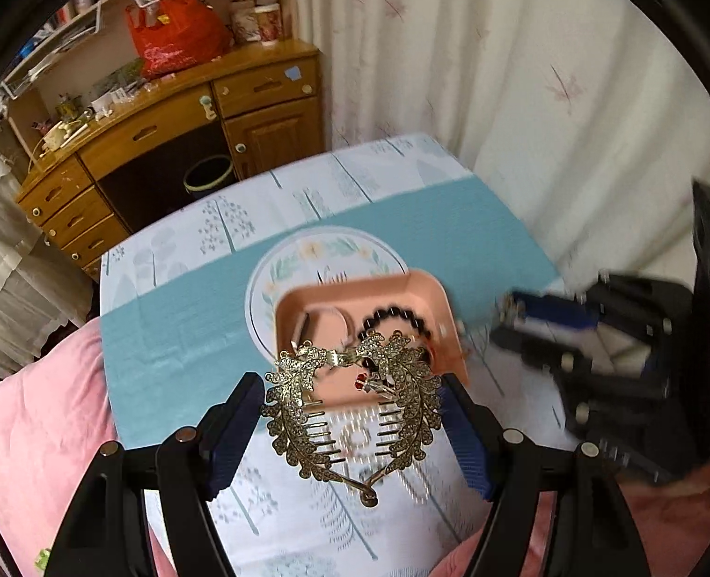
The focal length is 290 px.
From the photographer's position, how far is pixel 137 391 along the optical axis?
265 millimetres

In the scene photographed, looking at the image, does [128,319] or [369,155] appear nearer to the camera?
[128,319]

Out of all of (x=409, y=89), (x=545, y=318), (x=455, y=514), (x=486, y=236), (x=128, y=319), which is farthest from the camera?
(x=409, y=89)

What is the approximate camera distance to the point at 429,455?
10.05 inches

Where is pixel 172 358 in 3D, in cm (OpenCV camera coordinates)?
(-21.9, 8.2, 29.0)

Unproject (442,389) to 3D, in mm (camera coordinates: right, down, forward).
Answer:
(35, 40, 107)

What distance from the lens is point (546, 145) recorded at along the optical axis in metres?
0.30

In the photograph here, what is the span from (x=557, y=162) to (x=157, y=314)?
586mm

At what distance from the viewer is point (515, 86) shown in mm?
288

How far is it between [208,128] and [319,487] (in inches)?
39.75

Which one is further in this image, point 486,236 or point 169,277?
point 486,236

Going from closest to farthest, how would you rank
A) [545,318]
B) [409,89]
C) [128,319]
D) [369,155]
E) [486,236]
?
[545,318] → [128,319] → [486,236] → [369,155] → [409,89]

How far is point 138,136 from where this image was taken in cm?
61.3

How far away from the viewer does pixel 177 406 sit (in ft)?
0.87

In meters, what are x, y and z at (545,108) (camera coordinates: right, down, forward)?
(0.258, -0.246, 0.268)

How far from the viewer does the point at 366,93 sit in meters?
0.59

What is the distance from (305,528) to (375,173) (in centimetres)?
49.3

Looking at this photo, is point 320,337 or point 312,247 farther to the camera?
point 312,247

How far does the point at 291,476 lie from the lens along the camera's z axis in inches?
9.48

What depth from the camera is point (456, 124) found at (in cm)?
48.6

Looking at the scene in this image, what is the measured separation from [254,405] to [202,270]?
307 millimetres

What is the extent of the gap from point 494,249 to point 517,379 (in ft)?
0.61

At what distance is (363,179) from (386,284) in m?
0.21
